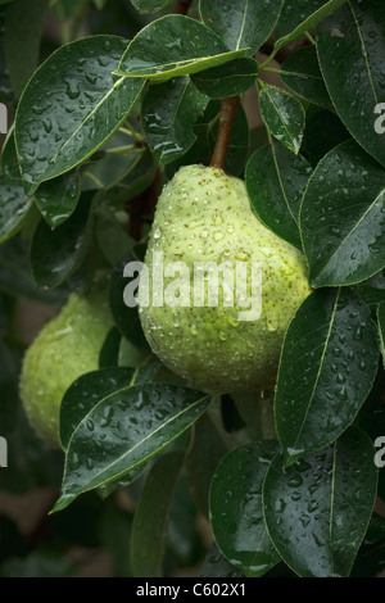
- Can you tell how far the pear stem at column 225, row 131 is from the camera?
- It's 56.7 cm away.
- What's the spatial distance between the green pear at column 222, row 325 and the leaf at column 324, row 371?
- My estimate is 4.4 cm.
- What's the depth of the leaf at column 324, row 371 in this frame?
- It's 53.5 cm away.
- Let me know the depth of the spot at pixel column 290, row 413.
- It's roughly 52.9 cm from the lens.
- Report the depth value at the green pear at column 222, row 325.
- I'd say 53.3 cm.
